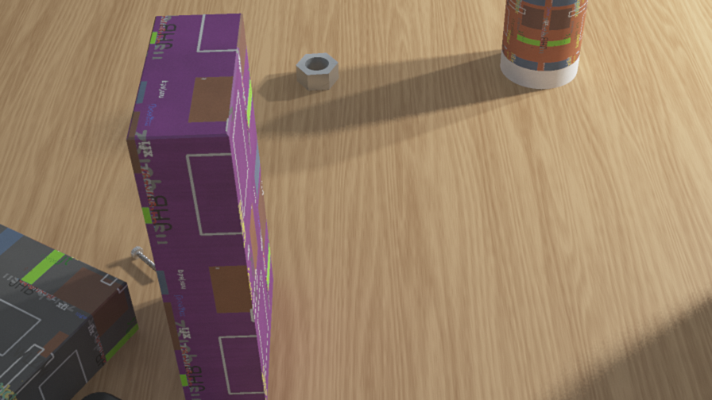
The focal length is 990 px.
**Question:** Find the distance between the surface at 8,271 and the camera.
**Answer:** That's 51.1 cm.

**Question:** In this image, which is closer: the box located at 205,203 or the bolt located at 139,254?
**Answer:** The box.

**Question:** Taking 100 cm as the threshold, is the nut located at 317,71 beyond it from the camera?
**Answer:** No.

